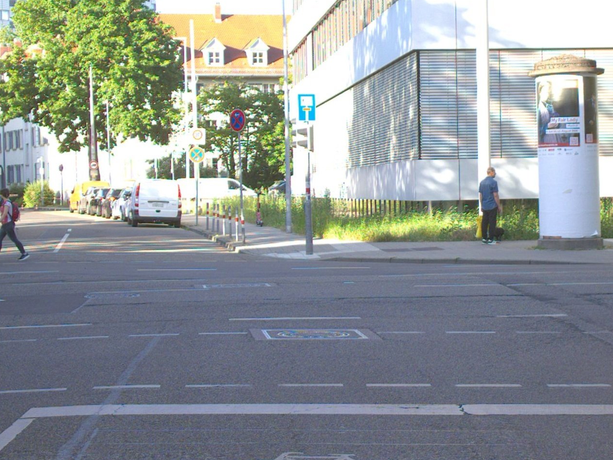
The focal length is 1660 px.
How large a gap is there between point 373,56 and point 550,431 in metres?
49.8

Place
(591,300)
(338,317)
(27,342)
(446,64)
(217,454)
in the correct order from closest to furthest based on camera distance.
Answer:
(217,454) → (27,342) → (338,317) → (591,300) → (446,64)

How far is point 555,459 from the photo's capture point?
9.59 metres

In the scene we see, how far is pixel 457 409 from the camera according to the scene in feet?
38.1

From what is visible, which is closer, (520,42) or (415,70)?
(520,42)

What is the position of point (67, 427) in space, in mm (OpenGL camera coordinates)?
(-1549, -1273, -10807)

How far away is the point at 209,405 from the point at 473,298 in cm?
1034

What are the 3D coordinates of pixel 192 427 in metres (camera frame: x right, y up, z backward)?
(-0.75, -1.29, -10.90)

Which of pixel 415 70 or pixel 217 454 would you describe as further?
pixel 415 70

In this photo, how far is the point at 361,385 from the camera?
42.4ft

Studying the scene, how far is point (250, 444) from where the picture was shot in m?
10.0

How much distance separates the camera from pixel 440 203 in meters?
47.2

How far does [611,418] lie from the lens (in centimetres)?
1124

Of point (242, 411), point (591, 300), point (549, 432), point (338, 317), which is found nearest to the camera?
point (549, 432)

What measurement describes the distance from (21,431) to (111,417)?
73 centimetres

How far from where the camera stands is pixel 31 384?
13.3 m

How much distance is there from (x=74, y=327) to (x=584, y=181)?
19878 millimetres

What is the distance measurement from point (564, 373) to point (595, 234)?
22.6 metres

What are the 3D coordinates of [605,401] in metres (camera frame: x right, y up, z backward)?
(2.18, -1.25, -12.07)

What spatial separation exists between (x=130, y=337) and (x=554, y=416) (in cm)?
652

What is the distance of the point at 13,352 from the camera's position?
51.5ft

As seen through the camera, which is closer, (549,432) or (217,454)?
(217,454)

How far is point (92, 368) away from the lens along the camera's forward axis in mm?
14057
